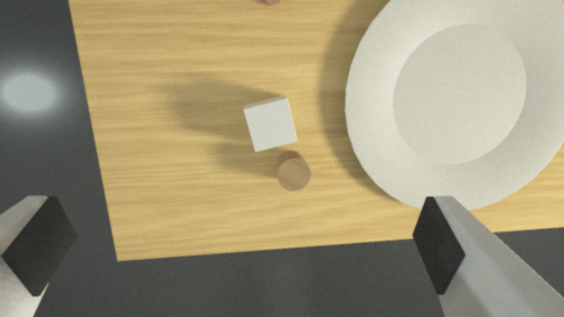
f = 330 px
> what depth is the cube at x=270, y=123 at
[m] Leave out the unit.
0.320
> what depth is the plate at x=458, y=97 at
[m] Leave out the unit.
0.368
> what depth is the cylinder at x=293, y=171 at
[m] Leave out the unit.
0.341
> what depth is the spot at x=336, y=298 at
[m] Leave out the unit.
1.316
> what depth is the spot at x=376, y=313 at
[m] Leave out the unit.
1.346
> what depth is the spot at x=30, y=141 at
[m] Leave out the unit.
1.083
